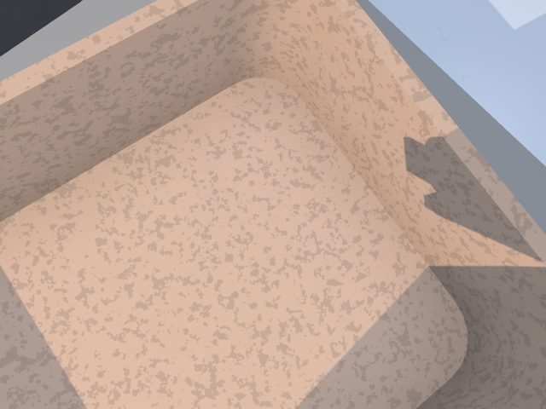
How far does the camera sit from the bin at (256, 224)?
9.1in
How far off is the spot at pixel (475, 354) from whoever took this picture?
8.6in
What's the depth of the spot at pixel (540, 384) in this frame?
6.6in
What depth would a depth sensor at the camera report for the spot at pixel (10, 349)?
8.1in
Can you tell how far the spot at pixel (371, 150) is from the camera?
8.5in
